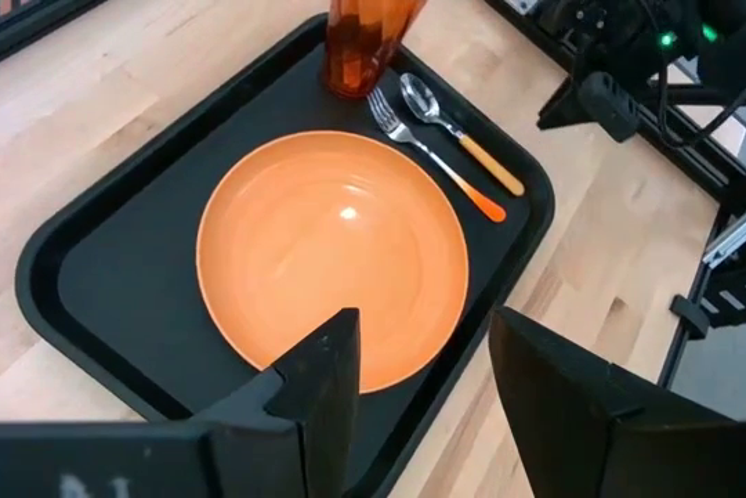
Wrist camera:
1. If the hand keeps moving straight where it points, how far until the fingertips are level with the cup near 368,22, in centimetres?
33.7 cm
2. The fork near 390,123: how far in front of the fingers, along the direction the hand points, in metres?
0.420 m
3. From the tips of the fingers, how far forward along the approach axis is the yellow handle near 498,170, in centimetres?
42.2 cm
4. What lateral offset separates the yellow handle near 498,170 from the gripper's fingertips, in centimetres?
right: 11.4 cm
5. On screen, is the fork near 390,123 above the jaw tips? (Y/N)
Y
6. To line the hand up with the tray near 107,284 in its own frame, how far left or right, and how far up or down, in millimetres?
left: 246 mm; down: 94 mm
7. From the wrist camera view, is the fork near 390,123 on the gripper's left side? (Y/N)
Y
